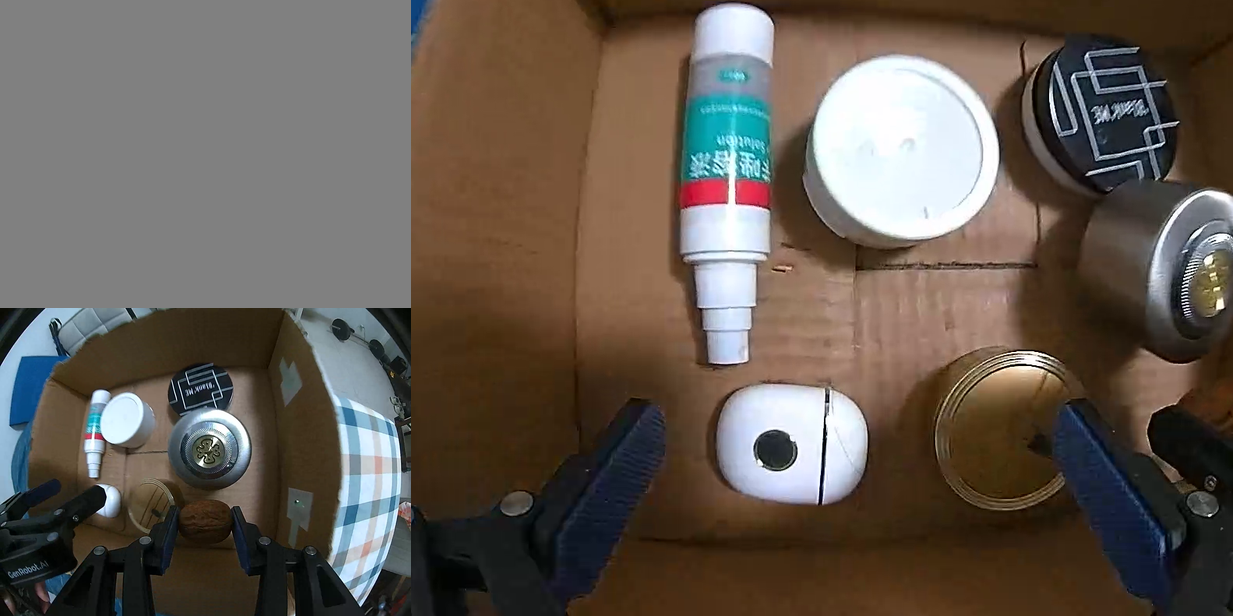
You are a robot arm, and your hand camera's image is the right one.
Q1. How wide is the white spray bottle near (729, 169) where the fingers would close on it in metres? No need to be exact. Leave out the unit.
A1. 0.03

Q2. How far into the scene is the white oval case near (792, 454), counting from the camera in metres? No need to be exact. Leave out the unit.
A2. 0.15

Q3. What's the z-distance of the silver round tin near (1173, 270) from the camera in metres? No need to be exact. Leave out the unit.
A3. 0.14

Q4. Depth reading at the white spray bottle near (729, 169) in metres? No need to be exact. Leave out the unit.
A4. 0.15

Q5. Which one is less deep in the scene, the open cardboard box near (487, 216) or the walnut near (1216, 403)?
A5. open cardboard box

